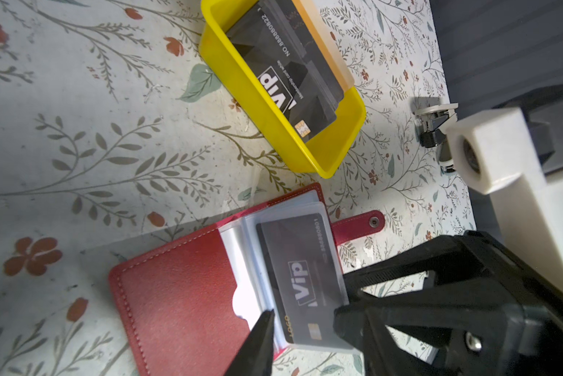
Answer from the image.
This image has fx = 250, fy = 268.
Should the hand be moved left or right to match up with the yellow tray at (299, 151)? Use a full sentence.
Horizontally, the yellow tray at (299, 151) is offset from the gripper to the left.
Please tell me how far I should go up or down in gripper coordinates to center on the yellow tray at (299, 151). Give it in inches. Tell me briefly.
It's 1.1 inches up.
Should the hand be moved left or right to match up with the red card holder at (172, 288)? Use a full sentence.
Horizontally, the red card holder at (172, 288) is offset from the gripper to the left.
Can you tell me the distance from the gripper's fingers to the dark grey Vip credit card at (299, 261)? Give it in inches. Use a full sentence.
The distance separating the dark grey Vip credit card at (299, 261) from the fingertips is 1.9 inches.
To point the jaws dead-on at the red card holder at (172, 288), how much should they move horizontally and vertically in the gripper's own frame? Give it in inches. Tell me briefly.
Go 3.2 inches left and 0.9 inches down.
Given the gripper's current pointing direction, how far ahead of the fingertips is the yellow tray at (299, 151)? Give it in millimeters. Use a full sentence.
Along the tool axis, the yellow tray at (299, 151) sits beyond the tool tip by 103 millimeters.
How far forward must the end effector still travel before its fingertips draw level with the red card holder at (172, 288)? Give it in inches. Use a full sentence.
For the fingertips to be even with the red card holder at (172, 288), the arm must advance 1.4 inches.
